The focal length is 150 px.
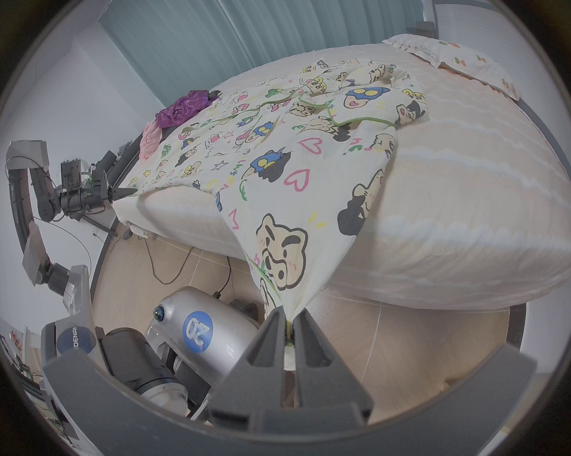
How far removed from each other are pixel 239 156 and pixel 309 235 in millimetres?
145

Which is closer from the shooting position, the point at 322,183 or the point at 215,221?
the point at 322,183

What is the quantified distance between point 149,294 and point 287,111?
1169 mm

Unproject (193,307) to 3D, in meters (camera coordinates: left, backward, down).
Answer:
(0.222, -0.316, 0.193)

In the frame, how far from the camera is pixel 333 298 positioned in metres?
0.451

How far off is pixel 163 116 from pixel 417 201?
98.3 centimetres

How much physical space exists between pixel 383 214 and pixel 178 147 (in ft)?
1.487

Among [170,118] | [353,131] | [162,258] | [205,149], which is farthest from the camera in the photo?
[162,258]

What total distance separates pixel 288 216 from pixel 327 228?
2.8cm

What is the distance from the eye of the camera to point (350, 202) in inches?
3.57

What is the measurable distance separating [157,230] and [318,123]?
21.44 inches

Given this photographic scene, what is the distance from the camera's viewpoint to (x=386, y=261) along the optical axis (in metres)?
0.125

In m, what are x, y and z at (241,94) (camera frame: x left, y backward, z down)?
(0.136, -0.374, -0.417)

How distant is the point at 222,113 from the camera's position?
1.074ft

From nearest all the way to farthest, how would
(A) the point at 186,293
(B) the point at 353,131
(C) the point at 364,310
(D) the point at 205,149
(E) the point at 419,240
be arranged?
1. (E) the point at 419,240
2. (B) the point at 353,131
3. (D) the point at 205,149
4. (A) the point at 186,293
5. (C) the point at 364,310

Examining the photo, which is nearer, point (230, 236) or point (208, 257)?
point (230, 236)

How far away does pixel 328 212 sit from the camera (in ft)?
0.306

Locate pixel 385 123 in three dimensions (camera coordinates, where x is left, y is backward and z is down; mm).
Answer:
(-98, -115, -103)

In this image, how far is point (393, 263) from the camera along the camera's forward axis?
0.403 ft

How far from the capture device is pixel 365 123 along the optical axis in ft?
0.379

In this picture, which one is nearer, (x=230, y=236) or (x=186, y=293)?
(x=230, y=236)

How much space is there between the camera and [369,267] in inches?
5.70

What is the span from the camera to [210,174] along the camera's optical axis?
7.31 inches
